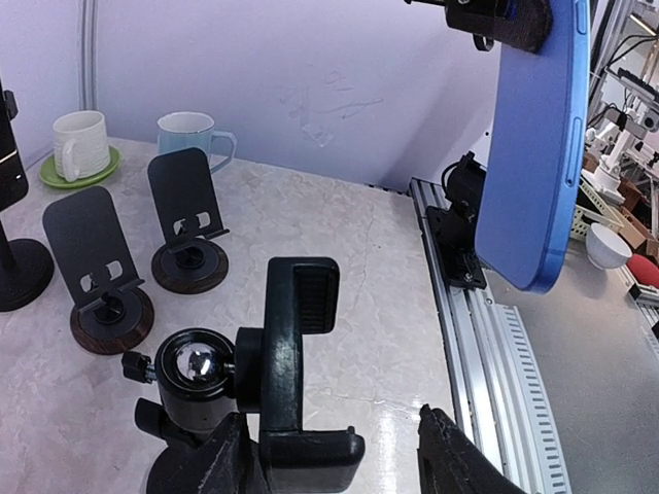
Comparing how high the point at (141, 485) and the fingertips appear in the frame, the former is lower.
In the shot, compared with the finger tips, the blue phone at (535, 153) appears higher.
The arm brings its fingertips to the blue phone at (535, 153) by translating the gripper 0.062 m right, 0.070 m up and 0.038 m forward.
